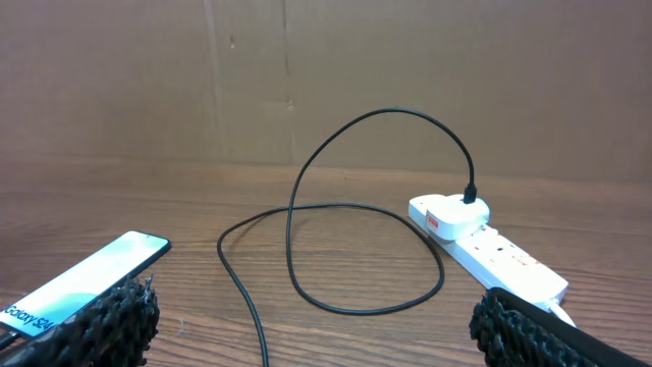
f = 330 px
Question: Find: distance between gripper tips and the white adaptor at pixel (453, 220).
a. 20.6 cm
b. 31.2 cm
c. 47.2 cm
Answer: b

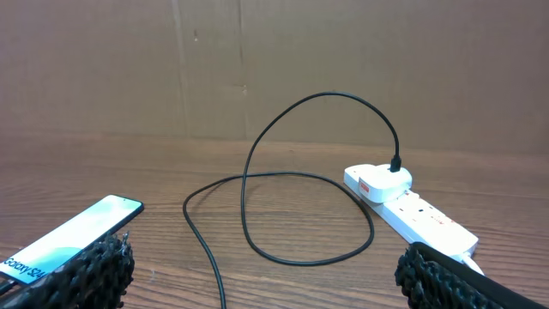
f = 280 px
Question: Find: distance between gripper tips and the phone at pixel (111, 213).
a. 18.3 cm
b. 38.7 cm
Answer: b

